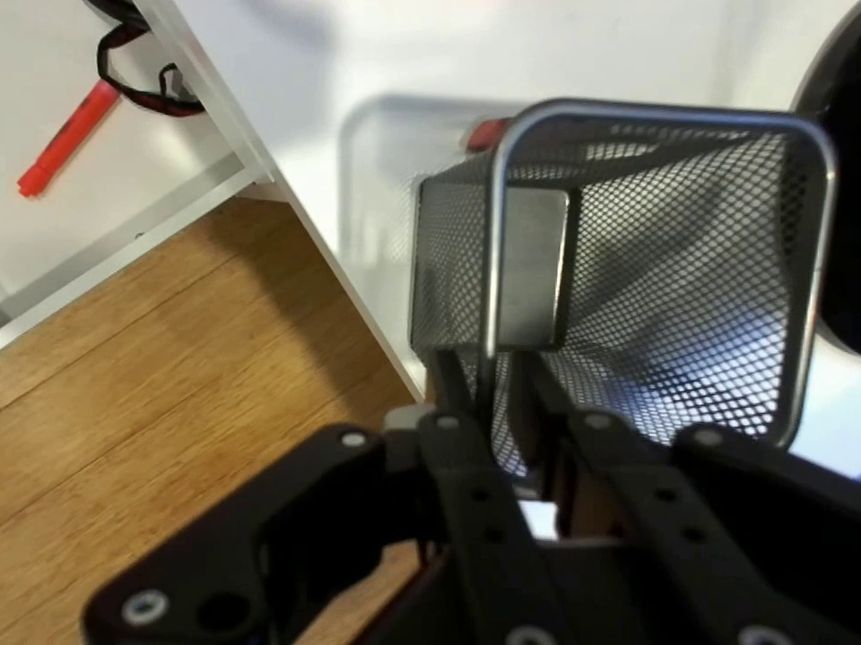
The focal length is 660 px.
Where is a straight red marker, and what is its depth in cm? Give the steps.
Pixel: (99, 101)
Opposite edges: (22, 195), (111, 86)
Size in pixels = sqrt((111 - 22)**2 + (195 - 86)**2) = 141 px
Physical size ~ 12.2 cm
Distance = focal length * physical size / size in pixels = 660 * 12.2 / 141 = 57.1 cm
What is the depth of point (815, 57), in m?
0.30
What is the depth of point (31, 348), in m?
0.93
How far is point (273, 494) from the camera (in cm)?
10.5
